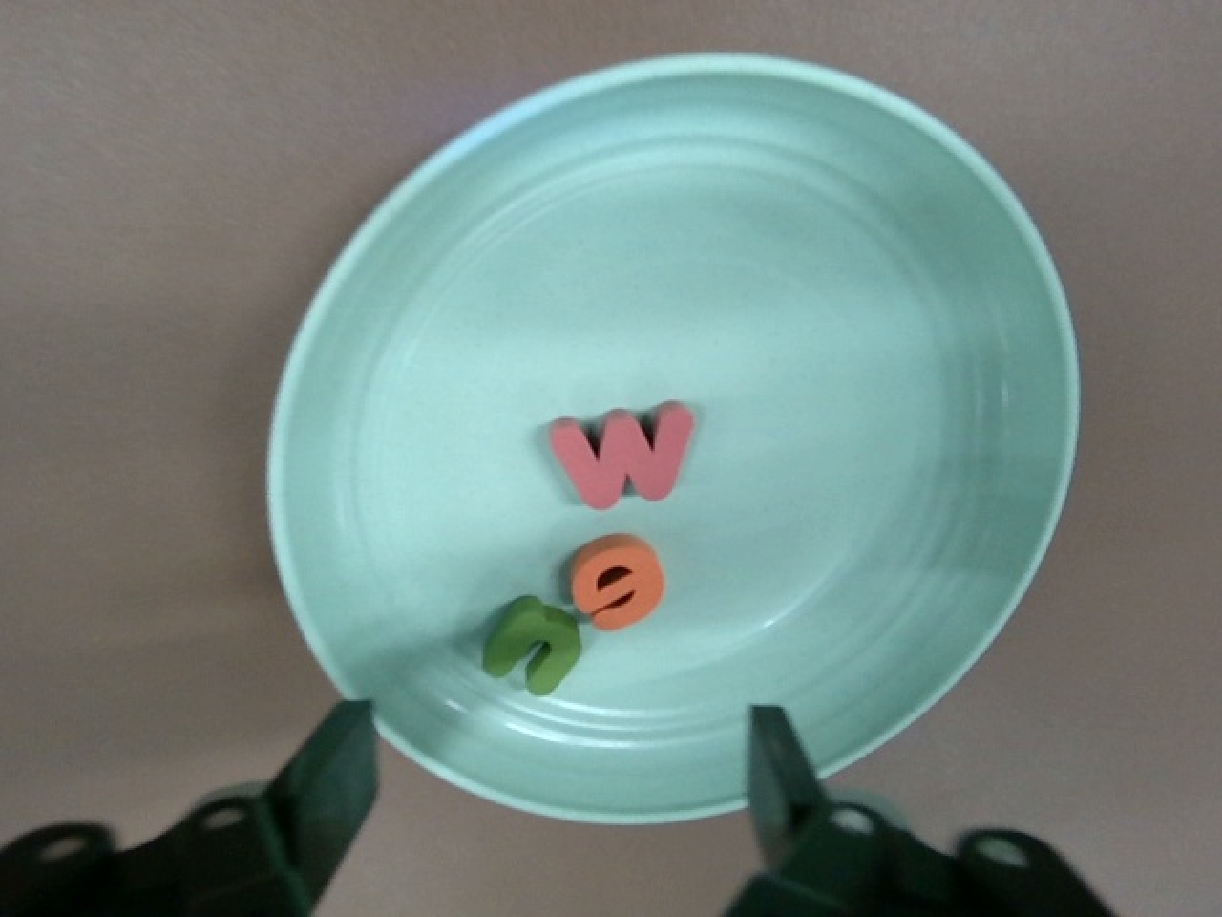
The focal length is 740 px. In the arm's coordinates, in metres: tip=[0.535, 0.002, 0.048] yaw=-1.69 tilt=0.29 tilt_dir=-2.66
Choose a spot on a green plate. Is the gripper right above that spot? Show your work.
Green plate: pixel (917, 289)
Spot straight below the gripper: (549, 628)
Error right in the image ≈ 0.096 m
Error up in the image ≈ 0.089 m
Image right, in the arm's axes = (cos(yaw), sin(yaw)) = (cos(-1.69), sin(-1.69)) = (-0.119, -0.993)
Image up, in the arm's axes = (-sin(yaw), cos(yaw)) = (0.993, -0.119)
Move = error right · image right + error up · image up = 0.096 · (-0.119, -0.993) + 0.089 · (0.993, -0.119) = (0.077, -0.106) m
New position = tip + move = (0.535, 0.002) + (0.077, -0.106) = (0.612, -0.104) m
Length of the move = √(0.077² + (-0.106)²) = 0.131 m
Lined up (within 0.02 m)? 0.131 ≥ 0.02, so no
